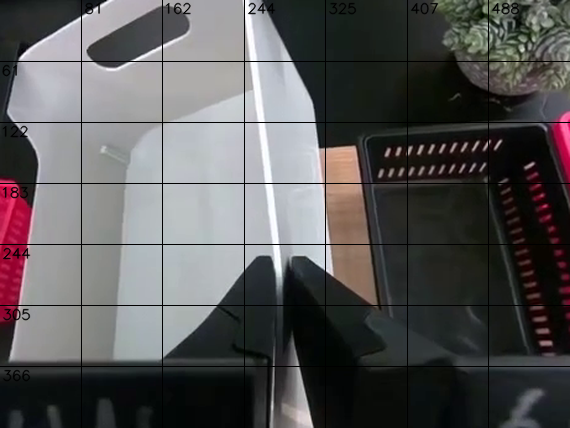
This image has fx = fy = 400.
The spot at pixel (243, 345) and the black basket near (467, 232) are 26.6 cm apart.
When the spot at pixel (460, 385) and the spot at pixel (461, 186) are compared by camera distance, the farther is the spot at pixel (461, 186).
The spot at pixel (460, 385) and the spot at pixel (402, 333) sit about 3.2 cm from each other.
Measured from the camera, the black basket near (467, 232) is 29.2 cm away.
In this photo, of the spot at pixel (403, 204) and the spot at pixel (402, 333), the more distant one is the spot at pixel (403, 204).
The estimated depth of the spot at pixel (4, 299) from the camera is 29.7 cm.
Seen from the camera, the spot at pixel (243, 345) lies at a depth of 6.2 cm.
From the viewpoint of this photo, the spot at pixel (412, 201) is 30.0 cm away.
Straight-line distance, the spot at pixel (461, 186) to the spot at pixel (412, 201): 3.8 cm.
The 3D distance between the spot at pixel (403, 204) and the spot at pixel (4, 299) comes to 31.1 cm.
